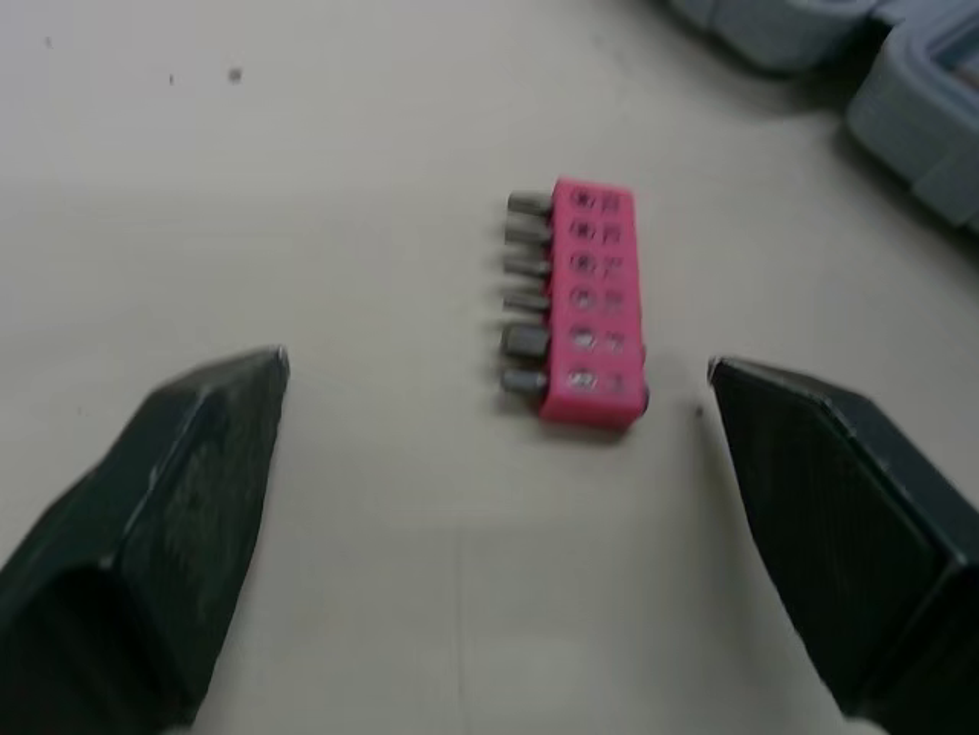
### What width must the gripper clear to close on the bit holder at [589, 305]? Measure in centimetres.
2.7 cm

### What depth would a depth sensor at the camera report for the bit holder at [589, 305]? Measure in centimetres.
11.7 cm

